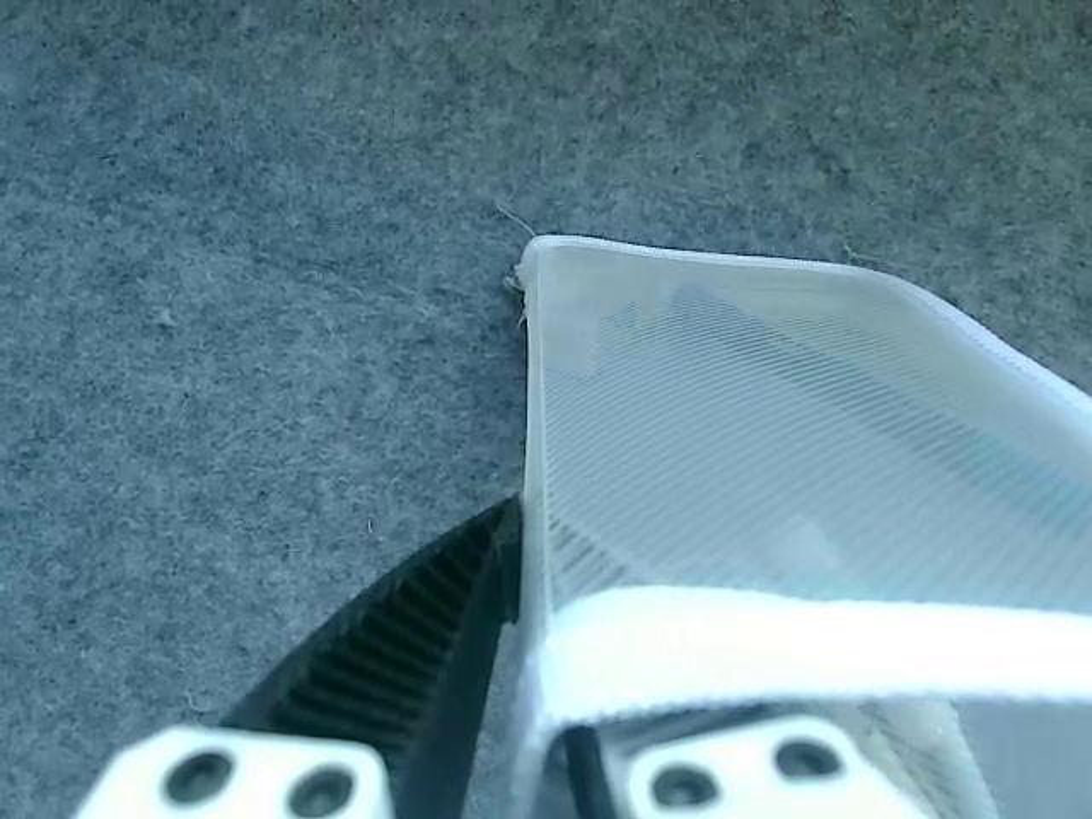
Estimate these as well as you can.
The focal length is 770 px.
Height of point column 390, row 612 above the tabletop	16.1 cm
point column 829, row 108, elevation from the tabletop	0.0 cm
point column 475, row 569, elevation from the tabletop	14.6 cm
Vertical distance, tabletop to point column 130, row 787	19.7 cm
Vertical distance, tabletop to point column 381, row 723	18.1 cm
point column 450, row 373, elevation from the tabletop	0.0 cm
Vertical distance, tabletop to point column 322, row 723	18.3 cm
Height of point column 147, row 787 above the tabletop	19.7 cm
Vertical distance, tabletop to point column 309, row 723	18.4 cm
